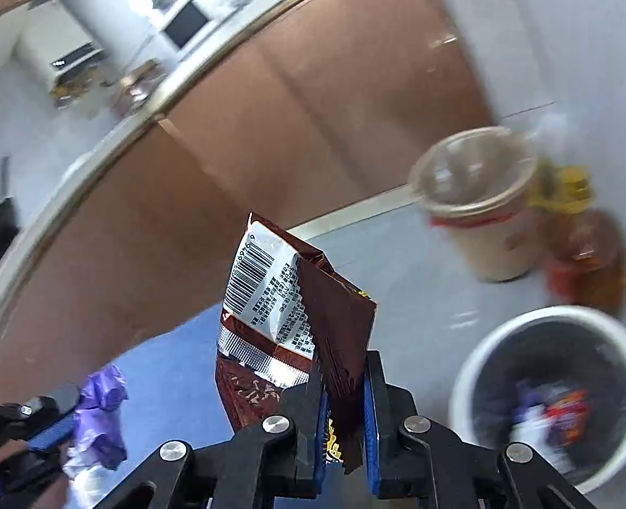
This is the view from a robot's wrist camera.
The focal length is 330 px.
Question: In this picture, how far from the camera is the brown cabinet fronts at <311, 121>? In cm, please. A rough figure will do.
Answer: ~90 cm

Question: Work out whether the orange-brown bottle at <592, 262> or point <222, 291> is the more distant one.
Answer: Point <222, 291>

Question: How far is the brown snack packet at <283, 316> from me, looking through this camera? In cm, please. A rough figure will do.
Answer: ~12 cm

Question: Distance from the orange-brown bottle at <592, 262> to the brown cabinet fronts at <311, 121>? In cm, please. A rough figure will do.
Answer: ~78 cm

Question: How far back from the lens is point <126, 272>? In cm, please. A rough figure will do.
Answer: ~79 cm

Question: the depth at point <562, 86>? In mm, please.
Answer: ~403 mm

